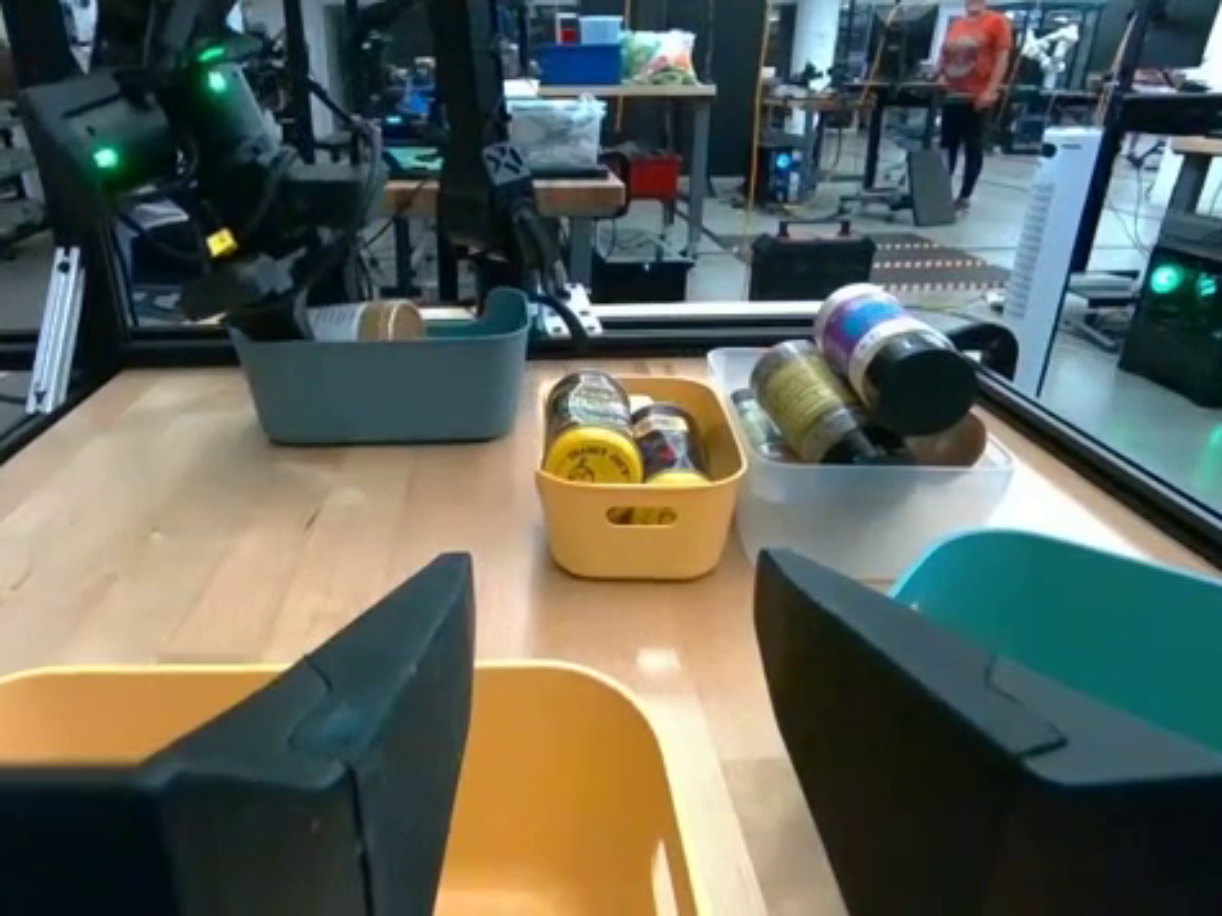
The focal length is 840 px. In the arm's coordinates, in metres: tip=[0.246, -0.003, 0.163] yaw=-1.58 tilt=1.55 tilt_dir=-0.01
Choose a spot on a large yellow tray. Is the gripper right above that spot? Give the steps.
Large yellow tray: at (567, 842)
Spot straight below the gripper: below the picture
Gap right in the picture ≈ 0.001 m
Gap up in the picture ≈ 0.103 m
Picture right, in the arm's axes = (cos(yaw), sin(yaw)) = (cos(-1.58), sin(-1.58)) = (-0.009, -1.000)
Picture up, in the arm's axes = (-sin(yaw), cos(yaw)) = (1.000, -0.009)
Move = gap right × picture right + gap up × picture up = 0.001 × (-0.009, -1.000) + 0.103 × (1.000, -0.009) = (0.103, -0.002) m
Target = tip + move = (0.246, -0.003) + (0.103, -0.002) = (0.349, -0.005) m
Distance to move = √(0.103² + (-0.002)²) = 0.103 m
Lined up (within 0.02 m)? 0.103 ≥ 0.02, so no
